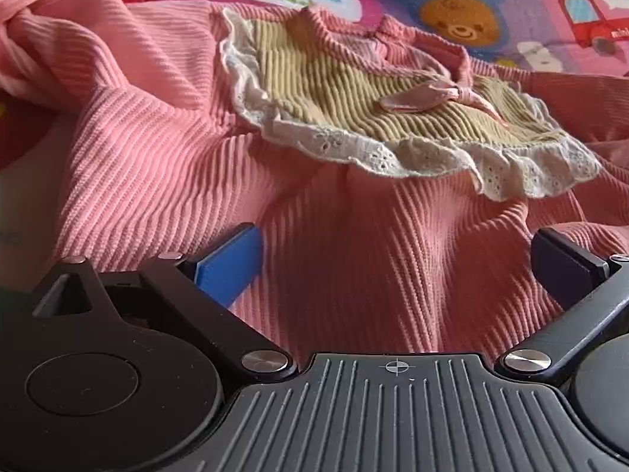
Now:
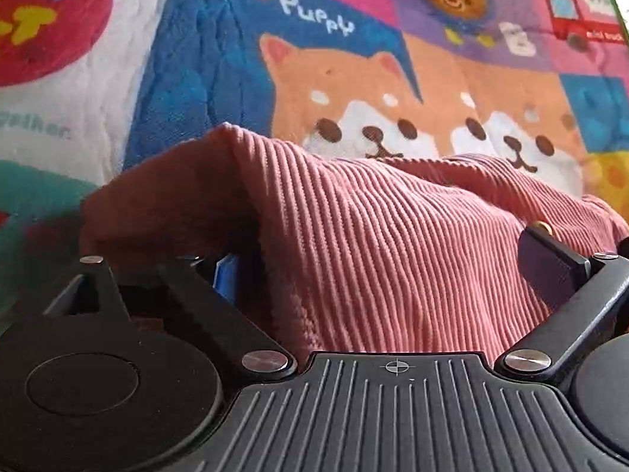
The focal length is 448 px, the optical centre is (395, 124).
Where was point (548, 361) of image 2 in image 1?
on the gripper
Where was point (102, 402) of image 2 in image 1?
on the gripper
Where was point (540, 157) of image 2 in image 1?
hidden
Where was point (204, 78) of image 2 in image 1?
hidden
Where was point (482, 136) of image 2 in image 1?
hidden
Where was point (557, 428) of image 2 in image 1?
on the gripper
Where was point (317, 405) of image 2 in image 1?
on the gripper
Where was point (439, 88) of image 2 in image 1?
hidden
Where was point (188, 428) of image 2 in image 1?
on the gripper
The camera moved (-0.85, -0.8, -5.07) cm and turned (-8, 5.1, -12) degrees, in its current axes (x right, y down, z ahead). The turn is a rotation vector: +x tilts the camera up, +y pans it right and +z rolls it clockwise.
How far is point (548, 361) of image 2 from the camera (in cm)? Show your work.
Match in image 1: it moves with the camera, so can't triangulate
Depth by eye ≈ 6.2 cm
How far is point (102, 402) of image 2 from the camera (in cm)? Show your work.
Match in image 1: it moves with the camera, so can't triangulate
Depth by eye ≈ 4.4 cm
